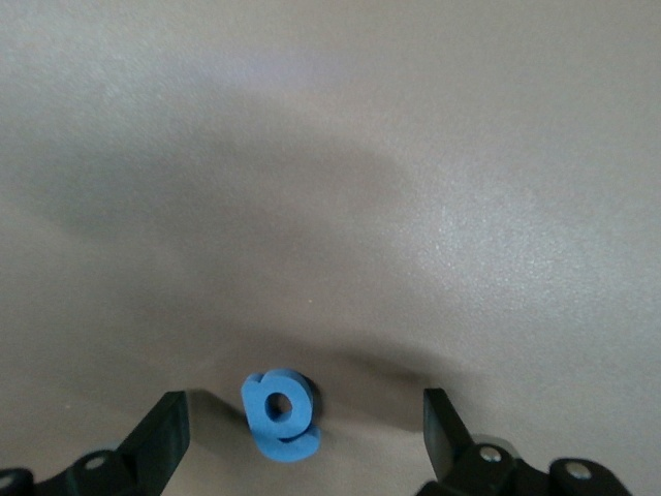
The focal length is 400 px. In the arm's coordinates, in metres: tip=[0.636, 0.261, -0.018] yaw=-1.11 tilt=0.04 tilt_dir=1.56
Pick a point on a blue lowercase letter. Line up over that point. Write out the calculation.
Blue lowercase letter: at (278, 414)
Going straight down, the gripper lands at: (306, 395)
Gap right in the picture ~ -0.009 m
Gap up in the picture ~ 0.000 m
Picture right, in the arm's axes = (cos(yaw), sin(yaw)) = (cos(-1.11), sin(-1.11)) = (0.445, -0.896)
Picture up, in the arm's axes = (-sin(yaw), cos(yaw)) = (0.896, 0.445)
Move = gap right * picture right + gap up * picture up = -0.009 * (0.445, -0.896) + 0.000 * (0.896, 0.445) = (-0.004, 0.008) m
New position = tip + move = (0.636, 0.261) + (-0.004, 0.008) = (0.632, 0.269) m
Length of the move = sqrt((-0.004)**2 + 0.008**2) = 0.009 m
Lined up to begin with (within 0.02 m)? 0.009 < 0.02, so yes
